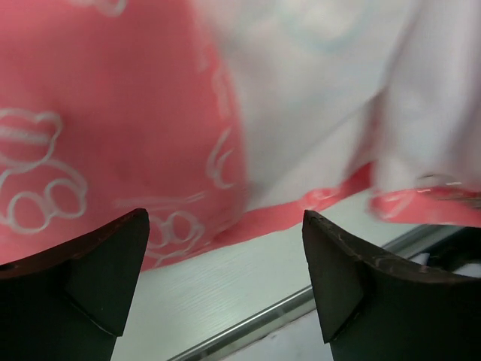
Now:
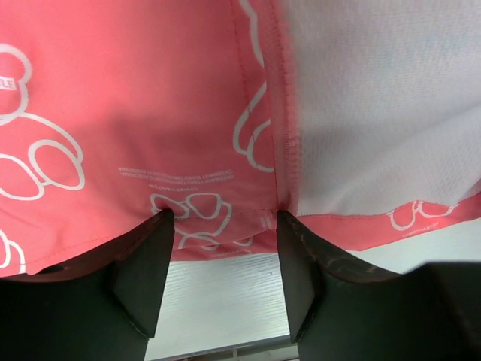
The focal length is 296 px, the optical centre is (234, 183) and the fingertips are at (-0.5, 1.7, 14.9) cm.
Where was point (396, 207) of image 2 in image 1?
[303, 195]
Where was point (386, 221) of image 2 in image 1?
[297, 206]
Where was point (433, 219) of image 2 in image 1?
[324, 200]
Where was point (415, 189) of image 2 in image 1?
[314, 180]
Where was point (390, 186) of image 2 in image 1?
[299, 181]
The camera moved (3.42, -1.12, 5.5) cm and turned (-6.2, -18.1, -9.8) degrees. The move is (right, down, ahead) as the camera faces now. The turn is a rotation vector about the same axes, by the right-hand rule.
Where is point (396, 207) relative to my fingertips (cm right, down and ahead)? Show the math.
Match in image 1: (303, 195)
Lens distortion: small
With the camera's turn undone = (303, 195) rotated by (6.2, 18.1, 9.8) degrees = (412, 184)
Parallax in y = 184 - 207 = -23 px
Pixels from centre = 184 - 183 = 1 px
Depth = (focal length * move down - pixels from centre * move ahead) / parallax = (296 * (-1.12) - 1 * 5.5) / (-23) = (-331.52 - 5.5) / (-23) = -337.02 / (-23) = 14.7 cm
Right of the camera = (x - centre x) * depth / focal length = (396 - 234) * 14.7 / 296 = 8.0 cm
Down from the camera = (y - centre y) * depth / focal length = (207 - 183) * 14.7 / 296 = 1.2 cm
From the fingertips = (right, down, depth) - fingertips = (8.0, 1.2, 14.7) - (-0.5, 1.7, 14.9) = (8.5, -0.5, -0.2) cm
Between the fingers? no
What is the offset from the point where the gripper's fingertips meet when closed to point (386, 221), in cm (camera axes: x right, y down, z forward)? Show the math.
Match in image 1: (297, 206)
Lens distortion: small
With the camera's turn undone = (297, 206) rotated by (6.2, 18.1, 9.8) degrees = (402, 195)
Parallax in y = 195 - 221 = -26 px
Pixels from centre = 195 - 183 = 12 px
Depth = (focal length * move down - pixels from centre * move ahead) / parallax = (296 * (-1.12) - 12 * 5.5) / (-26) = (-331.52 - 66) / (-26) = -397.52 / (-26) = 15.3 cm
Right of the camera = (x - centre x) * depth / focal length = (386 - 234) * 15.3 / 296 = 7.9 cm
Down from the camera = (y - centre y) * depth / focal length = (221 - 183) * 15.3 / 296 = 2.0 cm
From the fingertips = (right, down, depth) - fingertips = (7.9, 2.0, 15.3) - (-0.5, 1.7, 14.9) = (8.4, 0.3, 0.4) cm
Between the fingers? no
